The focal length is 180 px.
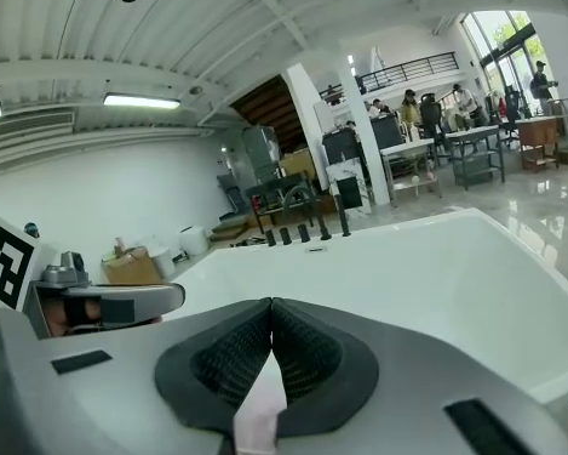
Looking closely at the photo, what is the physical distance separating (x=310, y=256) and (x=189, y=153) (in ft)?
14.102

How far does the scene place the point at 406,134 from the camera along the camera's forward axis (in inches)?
89.91

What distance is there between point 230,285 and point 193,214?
333.5 centimetres

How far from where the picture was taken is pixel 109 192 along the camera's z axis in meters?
2.390

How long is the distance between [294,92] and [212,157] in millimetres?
2773

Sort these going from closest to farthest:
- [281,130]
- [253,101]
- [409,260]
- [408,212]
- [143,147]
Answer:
[409,260], [408,212], [143,147], [253,101], [281,130]

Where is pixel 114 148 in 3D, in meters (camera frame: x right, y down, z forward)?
(-3.147, -1.402, 2.424)

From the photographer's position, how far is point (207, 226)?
419.0 centimetres

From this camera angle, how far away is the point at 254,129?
3.309 meters

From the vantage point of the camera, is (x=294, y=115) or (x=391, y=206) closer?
(x=391, y=206)

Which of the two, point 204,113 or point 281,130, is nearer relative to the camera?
point 204,113

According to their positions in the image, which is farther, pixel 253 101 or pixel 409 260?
pixel 253 101

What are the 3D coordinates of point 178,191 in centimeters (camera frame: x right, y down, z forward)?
(-231.0, -77.0, 359.8)

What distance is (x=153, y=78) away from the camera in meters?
1.659

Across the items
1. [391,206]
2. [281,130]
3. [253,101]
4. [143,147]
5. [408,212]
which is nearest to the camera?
[408,212]

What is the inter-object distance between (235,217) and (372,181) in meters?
3.100

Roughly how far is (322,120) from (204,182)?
319.1 centimetres

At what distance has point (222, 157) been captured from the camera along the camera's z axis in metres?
4.795

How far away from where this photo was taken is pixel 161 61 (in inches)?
60.89

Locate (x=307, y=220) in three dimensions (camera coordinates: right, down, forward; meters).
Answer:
(0.414, -0.128, 3.262)

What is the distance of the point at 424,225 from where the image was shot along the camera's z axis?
661 mm

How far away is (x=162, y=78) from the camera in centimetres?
177.4

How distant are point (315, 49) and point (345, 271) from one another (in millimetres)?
3257
